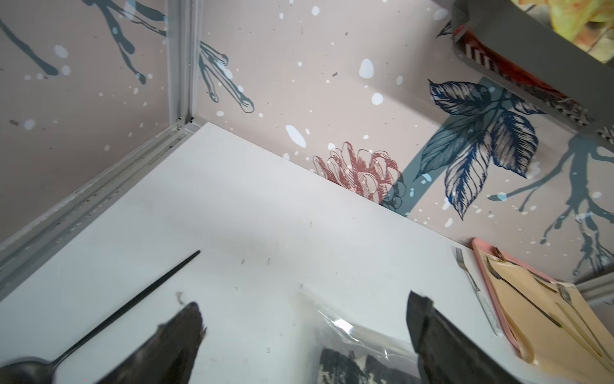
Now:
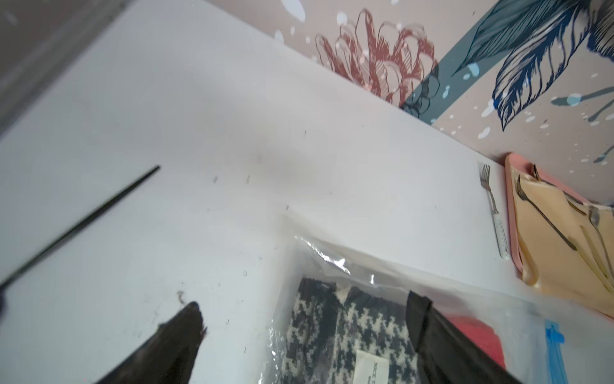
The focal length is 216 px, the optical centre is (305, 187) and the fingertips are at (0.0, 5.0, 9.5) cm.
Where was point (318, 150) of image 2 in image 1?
[322, 238]
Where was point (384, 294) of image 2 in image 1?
[398, 366]
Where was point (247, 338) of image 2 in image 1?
out of view
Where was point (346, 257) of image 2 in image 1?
[357, 332]
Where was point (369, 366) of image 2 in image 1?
out of view
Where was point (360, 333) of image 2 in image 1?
out of view
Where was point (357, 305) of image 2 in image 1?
[375, 376]
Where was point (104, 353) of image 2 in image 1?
out of view
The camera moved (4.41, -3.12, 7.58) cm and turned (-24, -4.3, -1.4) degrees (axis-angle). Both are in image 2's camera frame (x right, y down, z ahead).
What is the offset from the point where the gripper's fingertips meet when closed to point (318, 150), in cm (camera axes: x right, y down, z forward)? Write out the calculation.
In image 1: (322, 238)
Lens distortion: small
Without the rotation = (322, 238) rotated by (24, 4.3, 1.4) degrees = (338, 147)
Shift in x = 338 - 318 = 20 px
Pixels from centre = 338 - 305 = 33 px
Depth = (focal length * move right - pixels from centre * move ahead) / shift = (216 * 4.41 - 33 * 7.58) / 20 = (952.56 - 250.14) / 20 = 702.42 / 20 = 35.1 cm
Right of the camera ≈ 2.1 cm
Down from the camera ≈ -5.6 cm
Offset = (right, down, depth) - fingertips = (2.1, -5.6, 35.1) - (0.0, 5.0, 9.5) = (2.1, -10.6, 25.6) cm
If I closed now, would that point be between the fingertips? no
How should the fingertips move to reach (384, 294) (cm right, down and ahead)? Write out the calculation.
In image 1: (398, 366)
Lens distortion: small, but non-square pixels can throw off triangulation
Estimated depth ≈ 25.6 cm
Right of the camera ≈ 9.4 cm
Down from the camera ≈ 11.9 cm
Offset = (right, down, depth) - fingertips = (9.4, 11.9, 25.6) - (0.0, 5.0, 9.5) = (9.4, 6.9, 16.1) cm
If I closed now, would that point be between the fingertips? no
